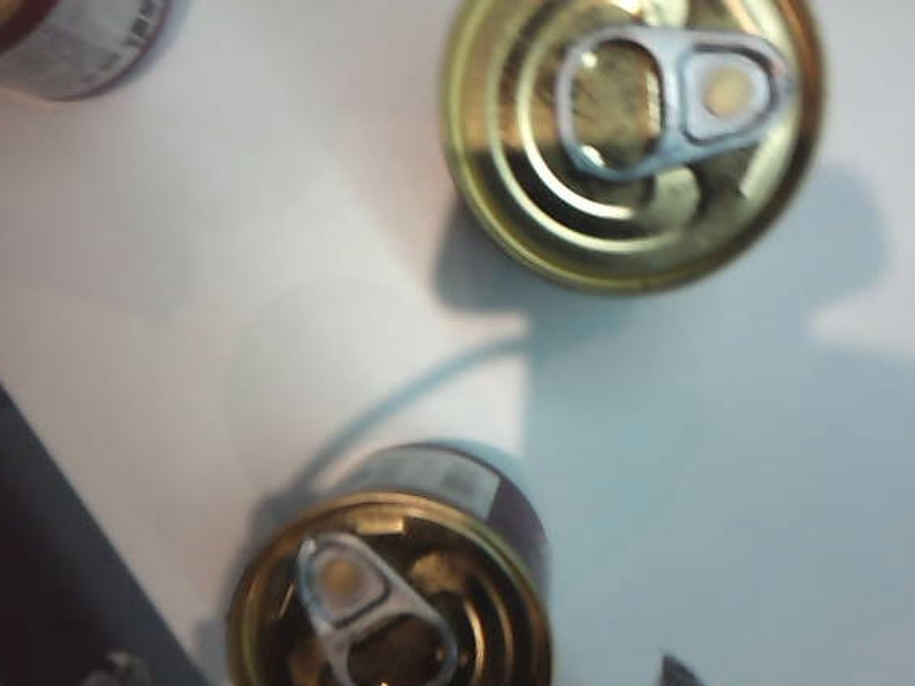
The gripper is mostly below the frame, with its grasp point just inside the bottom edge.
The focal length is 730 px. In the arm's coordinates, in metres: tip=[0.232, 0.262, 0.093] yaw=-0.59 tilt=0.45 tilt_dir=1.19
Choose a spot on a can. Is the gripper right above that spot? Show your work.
Can: at (392, 640)
Going straight down, the gripper lands at: (429, 613)
Gap right in the image ≈ -0.006 m
Gap up in the image ≈ -0.007 m
Image right, in the arm's axes = (cos(yaw), sin(yaw)) = (cos(-0.59), sin(-0.59)) = (0.831, -0.556)
Image up, in the arm's axes = (-sin(yaw), cos(yaw)) = (0.556, 0.831)
Move = gap right · image right + gap up · image up = -0.006 · (0.831, -0.556) + (-0.007) · (0.556, 0.831) = (-0.009, -0.002) m
Target = tip + move = (0.232, 0.262) + (-0.009, -0.002) = (0.223, 0.260) m
Distance to move = √((-0.009)² + (-0.002)²) = 0.009 m
Lined up (within 0.02 m)? 0.009 < 0.02, so yes
